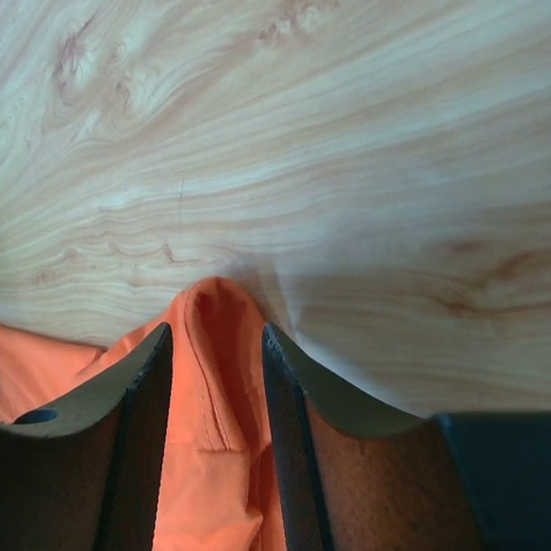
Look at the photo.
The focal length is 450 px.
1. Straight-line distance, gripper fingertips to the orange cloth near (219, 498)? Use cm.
7.0
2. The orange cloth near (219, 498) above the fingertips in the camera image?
no
